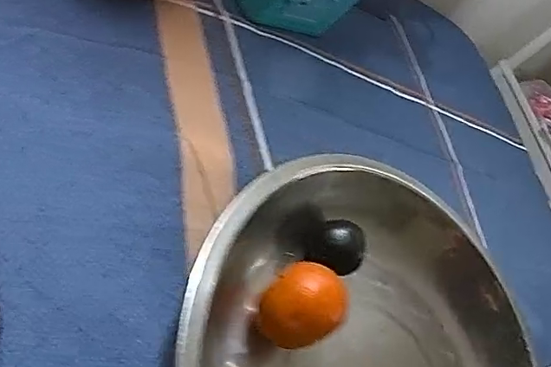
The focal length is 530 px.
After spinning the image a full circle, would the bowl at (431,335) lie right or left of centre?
right

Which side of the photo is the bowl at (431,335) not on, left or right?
left

